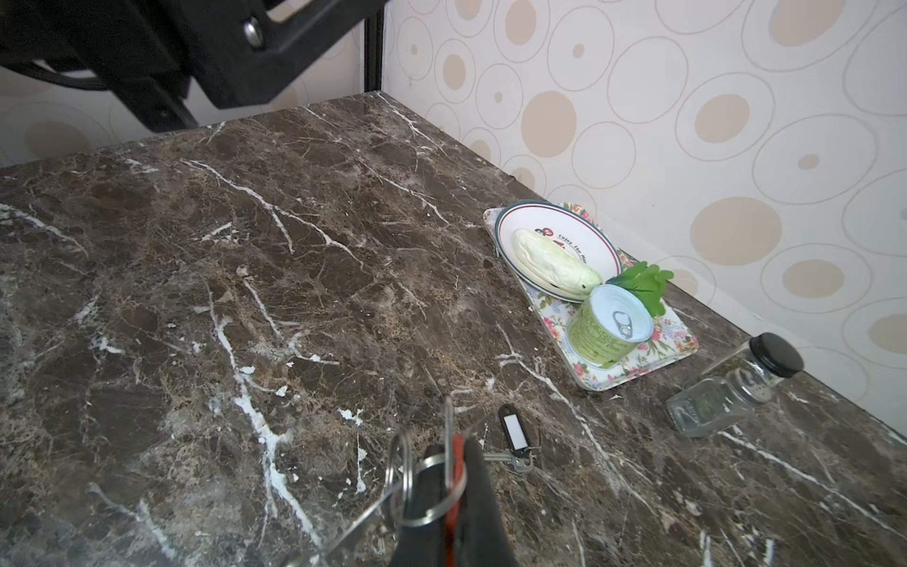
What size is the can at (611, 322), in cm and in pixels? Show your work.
Physical size: about 9.3 cm
Opposite edges: (579, 356), (636, 298)
Size in pixels = sqrt((636 - 579)^2 + (356 - 298)^2) = 81 px
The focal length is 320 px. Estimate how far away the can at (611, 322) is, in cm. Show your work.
Depth = focal length * physical size / size in pixels = 320 * 9.3 / 81 = 36.7 cm
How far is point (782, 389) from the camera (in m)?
0.434
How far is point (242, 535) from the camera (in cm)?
22.8
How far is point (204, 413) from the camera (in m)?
0.268
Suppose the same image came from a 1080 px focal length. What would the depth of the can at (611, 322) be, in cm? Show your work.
Depth = focal length * physical size / size in pixels = 1080 * 9.3 / 81 = 124.0 cm
